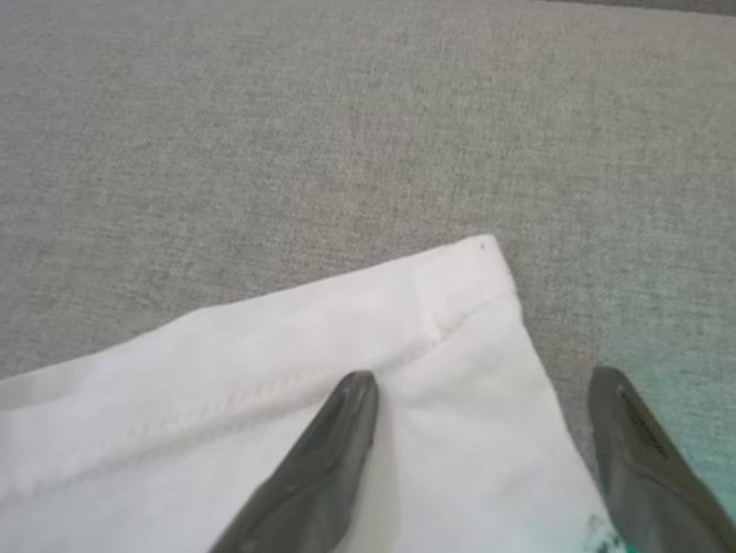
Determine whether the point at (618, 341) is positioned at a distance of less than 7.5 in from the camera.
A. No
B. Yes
B.

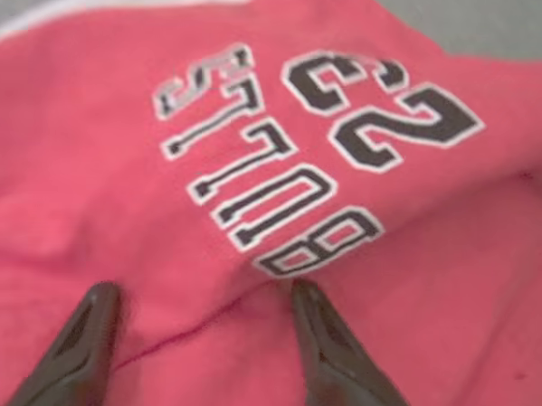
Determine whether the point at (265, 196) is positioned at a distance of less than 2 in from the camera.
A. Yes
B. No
B.

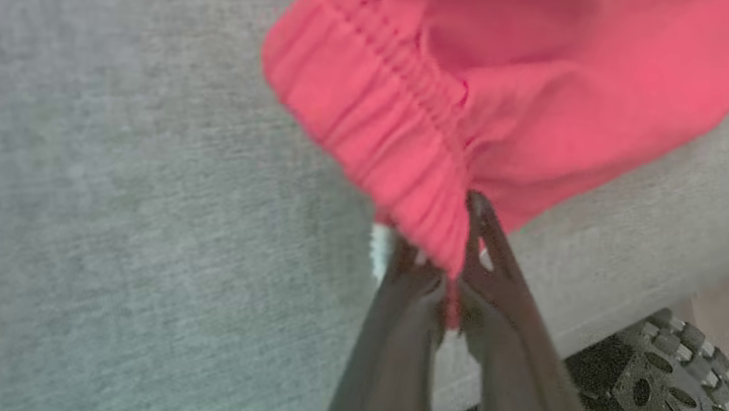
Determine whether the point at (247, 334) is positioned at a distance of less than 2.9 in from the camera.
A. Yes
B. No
B.

